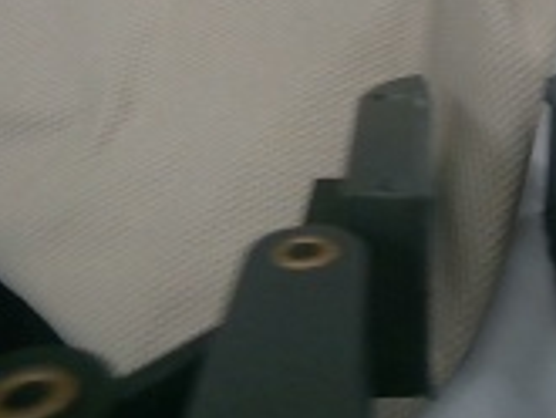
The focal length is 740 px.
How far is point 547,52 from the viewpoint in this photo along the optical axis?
102mm

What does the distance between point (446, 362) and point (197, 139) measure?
0.050 metres

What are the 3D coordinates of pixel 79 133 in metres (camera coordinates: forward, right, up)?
(0.124, -0.030, 0.012)

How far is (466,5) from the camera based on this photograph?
10.7 centimetres

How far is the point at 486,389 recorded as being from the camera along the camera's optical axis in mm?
98

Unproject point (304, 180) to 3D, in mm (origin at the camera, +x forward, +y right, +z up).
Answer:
(108, 4, 4)

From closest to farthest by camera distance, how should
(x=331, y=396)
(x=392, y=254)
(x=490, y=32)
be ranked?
(x=331, y=396), (x=392, y=254), (x=490, y=32)

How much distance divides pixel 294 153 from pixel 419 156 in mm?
32

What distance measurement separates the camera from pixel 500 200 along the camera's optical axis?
3.72 inches

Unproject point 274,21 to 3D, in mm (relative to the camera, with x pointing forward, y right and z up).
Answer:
(125, 0, 32)

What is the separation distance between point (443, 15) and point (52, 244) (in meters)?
0.068

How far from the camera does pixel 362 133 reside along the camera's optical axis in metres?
0.088

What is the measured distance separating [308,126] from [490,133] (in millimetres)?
29

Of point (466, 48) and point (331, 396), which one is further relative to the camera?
point (466, 48)

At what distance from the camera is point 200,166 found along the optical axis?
11.4 centimetres

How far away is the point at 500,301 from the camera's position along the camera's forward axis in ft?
0.312

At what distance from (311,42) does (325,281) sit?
0.062 meters

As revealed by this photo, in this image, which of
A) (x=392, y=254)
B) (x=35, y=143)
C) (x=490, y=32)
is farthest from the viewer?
(x=35, y=143)

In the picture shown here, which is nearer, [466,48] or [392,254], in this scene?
[392,254]

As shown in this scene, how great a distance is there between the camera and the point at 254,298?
0.068 m

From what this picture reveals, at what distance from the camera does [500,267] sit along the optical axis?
0.309 feet
